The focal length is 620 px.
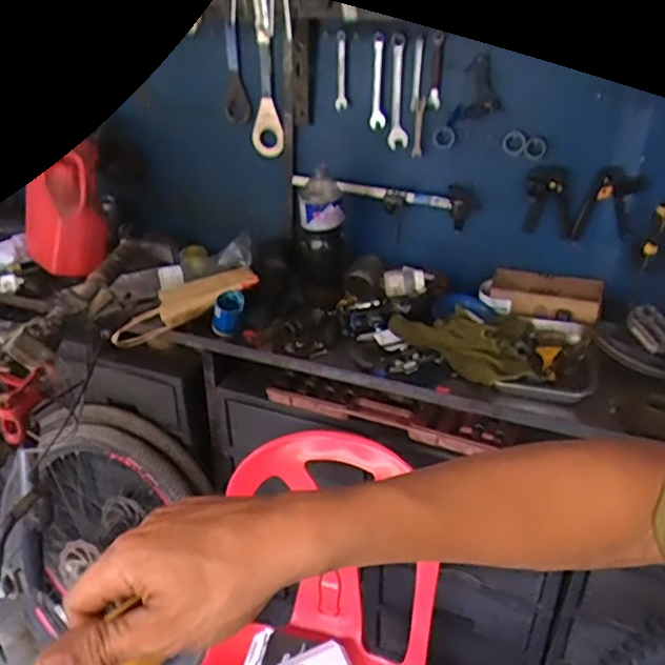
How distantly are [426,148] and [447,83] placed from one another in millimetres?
129

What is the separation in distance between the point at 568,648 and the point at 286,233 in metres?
1.06

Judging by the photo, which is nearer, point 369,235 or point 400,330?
point 400,330

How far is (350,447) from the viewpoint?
109.1 centimetres

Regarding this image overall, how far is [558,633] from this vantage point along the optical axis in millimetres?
1196

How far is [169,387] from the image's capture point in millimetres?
1350

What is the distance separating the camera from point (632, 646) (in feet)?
3.17

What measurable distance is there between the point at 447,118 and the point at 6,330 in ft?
2.91

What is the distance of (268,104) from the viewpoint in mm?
1367

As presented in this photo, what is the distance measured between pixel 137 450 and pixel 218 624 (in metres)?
1.11

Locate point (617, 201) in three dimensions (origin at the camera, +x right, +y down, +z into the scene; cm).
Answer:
(56.0, -25.8, 122.8)

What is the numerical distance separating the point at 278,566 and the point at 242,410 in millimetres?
987

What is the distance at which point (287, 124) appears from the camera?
1.37 m

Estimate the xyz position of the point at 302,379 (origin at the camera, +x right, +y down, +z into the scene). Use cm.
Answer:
(-6.0, 9.3, 124.4)

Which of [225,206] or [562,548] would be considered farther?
[225,206]

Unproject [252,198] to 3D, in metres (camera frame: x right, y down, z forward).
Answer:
(-0.195, -0.325, 1.512)

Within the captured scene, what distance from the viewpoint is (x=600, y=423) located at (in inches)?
39.76

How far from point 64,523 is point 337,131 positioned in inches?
43.94

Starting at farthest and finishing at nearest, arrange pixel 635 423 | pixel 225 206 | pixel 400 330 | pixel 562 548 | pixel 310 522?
1. pixel 225 206
2. pixel 400 330
3. pixel 635 423
4. pixel 562 548
5. pixel 310 522

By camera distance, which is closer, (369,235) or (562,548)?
(562,548)

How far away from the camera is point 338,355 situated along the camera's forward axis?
3.870 feet

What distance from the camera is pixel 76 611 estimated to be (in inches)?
13.04

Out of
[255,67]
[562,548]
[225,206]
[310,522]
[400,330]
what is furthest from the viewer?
[225,206]
